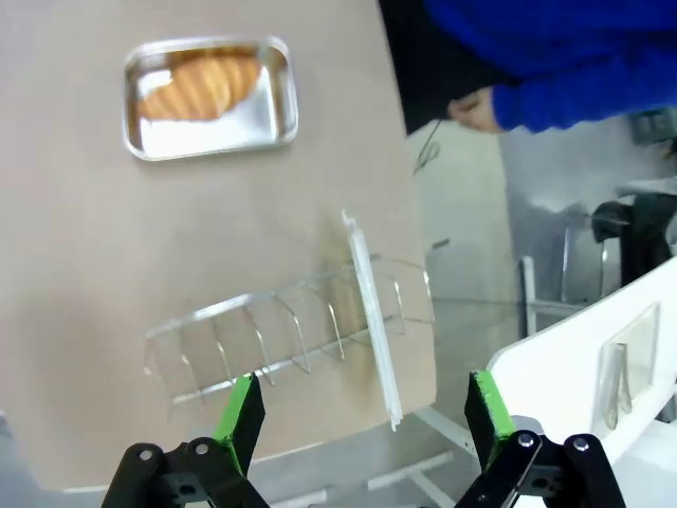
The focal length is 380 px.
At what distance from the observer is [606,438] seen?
0.783 meters

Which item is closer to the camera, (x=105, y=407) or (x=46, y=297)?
(x=46, y=297)

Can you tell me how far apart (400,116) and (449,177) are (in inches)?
46.47

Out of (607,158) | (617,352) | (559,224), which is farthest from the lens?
(607,158)

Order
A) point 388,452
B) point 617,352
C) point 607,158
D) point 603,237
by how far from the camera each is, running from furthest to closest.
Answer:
point 607,158 > point 603,237 > point 388,452 > point 617,352

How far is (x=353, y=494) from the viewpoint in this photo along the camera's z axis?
5.012ft

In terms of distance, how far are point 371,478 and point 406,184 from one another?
1521 millimetres

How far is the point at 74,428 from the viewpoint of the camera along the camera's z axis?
35.8cm

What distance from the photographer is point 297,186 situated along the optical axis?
44.7 cm

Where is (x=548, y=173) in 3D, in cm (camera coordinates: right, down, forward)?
(115.5, -49.5, 185.0)

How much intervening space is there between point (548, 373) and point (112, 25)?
0.898m

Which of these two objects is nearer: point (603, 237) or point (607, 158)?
point (603, 237)

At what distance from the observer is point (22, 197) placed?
0.327 m

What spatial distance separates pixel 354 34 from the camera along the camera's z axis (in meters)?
0.467

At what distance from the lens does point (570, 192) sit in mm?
1934

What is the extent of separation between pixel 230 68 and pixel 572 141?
7.462 feet

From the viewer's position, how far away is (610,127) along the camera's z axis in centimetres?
215.7

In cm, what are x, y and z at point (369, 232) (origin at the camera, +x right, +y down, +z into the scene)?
(4.0, -3.9, 48.4)

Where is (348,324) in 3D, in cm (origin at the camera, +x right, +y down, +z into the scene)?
(1.3, 7.7, 47.8)

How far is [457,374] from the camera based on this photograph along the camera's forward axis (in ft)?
5.504

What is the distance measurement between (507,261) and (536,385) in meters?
1.217

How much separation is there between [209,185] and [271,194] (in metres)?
0.072

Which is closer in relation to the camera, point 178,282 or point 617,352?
point 178,282
